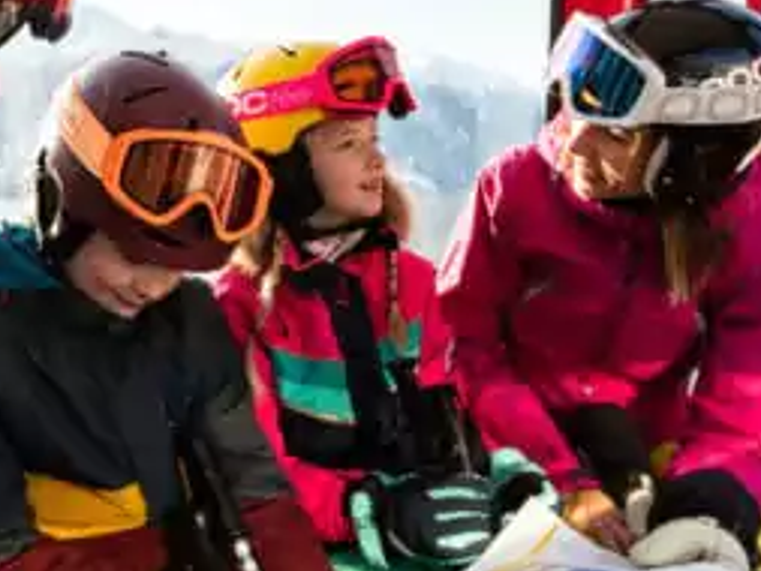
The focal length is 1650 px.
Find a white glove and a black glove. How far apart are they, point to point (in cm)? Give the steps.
White glove: at (690, 545), depth ≈ 170.7 cm
Black glove: at (428, 518), depth ≈ 177.7 cm
Gap in the image plane ≈ 25.8 cm
Depth gap = 177.7 - 170.7 = 7.0 cm
Straight-line distance = √(gap in the image plane² + depth gap²) = √(25.8² + 7.0²) = 26.7 cm
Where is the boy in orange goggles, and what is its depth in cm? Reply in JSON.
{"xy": [121, 383], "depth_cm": 176.1}
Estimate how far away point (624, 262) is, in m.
2.146
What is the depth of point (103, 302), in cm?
175.9
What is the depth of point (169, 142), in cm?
165.5
